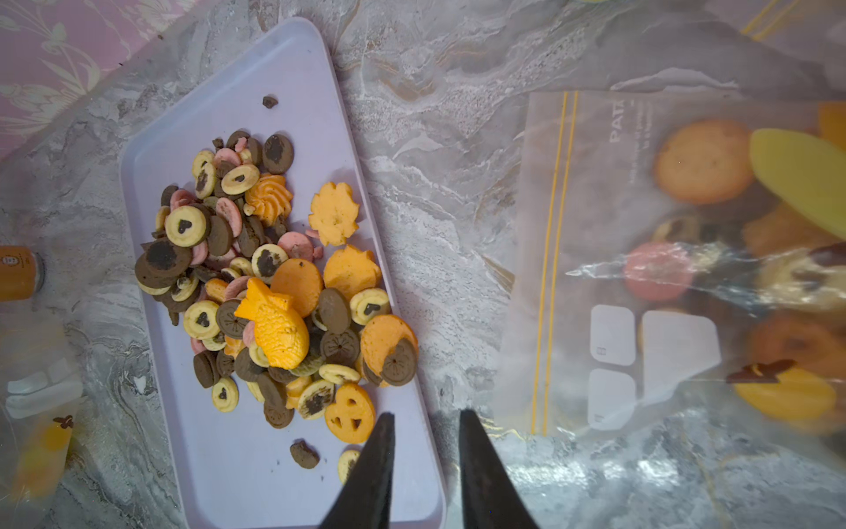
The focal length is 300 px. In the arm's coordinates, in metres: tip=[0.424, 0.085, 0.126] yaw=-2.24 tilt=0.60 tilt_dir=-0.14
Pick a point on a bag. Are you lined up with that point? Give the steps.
Bag: at (641, 220)
Spot straight below the gripper: (479, 347)
Error right in the image ≈ 0.093 m
Error up in the image ≈ 0.075 m
Image right, in the arm's axes = (cos(yaw), sin(yaw)) = (cos(-2.24), sin(-2.24)) = (-0.620, -0.784)
Image up, in the arm's axes = (-sin(yaw), cos(yaw)) = (0.784, -0.620)
Move = error right × image right + error up × image up = 0.093 × (-0.620, -0.784) + 0.075 × (0.784, -0.620) = (0.001, -0.119) m
Goal = tip + move = (0.424, 0.085) + (0.001, -0.119) = (0.425, -0.034) m
Distance to move = √(0.001² + (-0.119)²) = 0.119 m
Lined up (within 0.02 m)? 0.119 ≥ 0.02, so no
